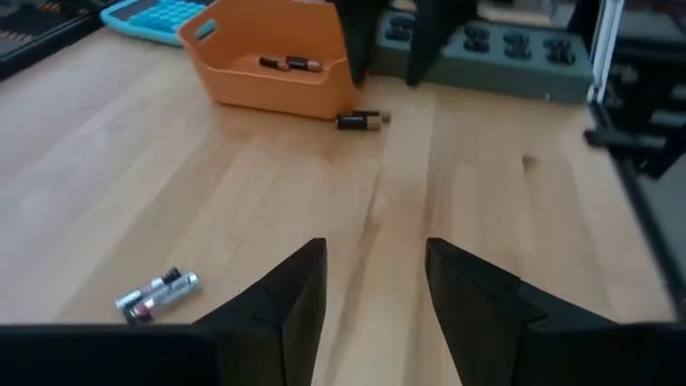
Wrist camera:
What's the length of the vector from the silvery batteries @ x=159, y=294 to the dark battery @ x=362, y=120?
Approximately 25.0 centimetres
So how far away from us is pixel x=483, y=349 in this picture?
Approximately 7.3 centimetres
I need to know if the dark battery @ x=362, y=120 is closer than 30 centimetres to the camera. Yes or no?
No
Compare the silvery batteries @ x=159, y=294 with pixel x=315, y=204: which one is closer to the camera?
The silvery batteries @ x=159, y=294
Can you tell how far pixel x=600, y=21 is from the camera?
Approximately 43.7 centimetres
